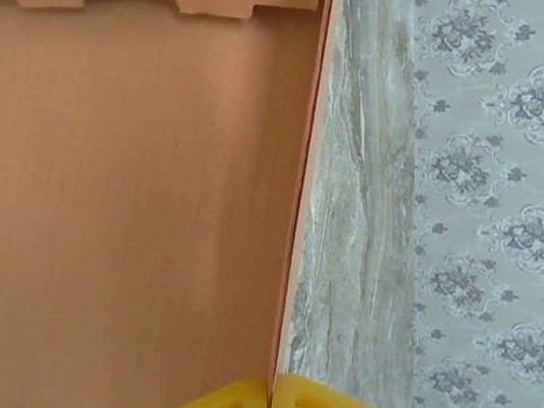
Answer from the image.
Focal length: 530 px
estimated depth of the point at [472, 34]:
441 millimeters
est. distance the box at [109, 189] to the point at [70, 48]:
37 millimeters
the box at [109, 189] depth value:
129 millimeters
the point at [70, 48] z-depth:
131 millimeters
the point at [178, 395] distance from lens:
123 millimeters
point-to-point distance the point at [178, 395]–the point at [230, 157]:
57 millimeters
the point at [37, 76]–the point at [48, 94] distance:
6 millimeters
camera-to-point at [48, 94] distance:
132 millimeters
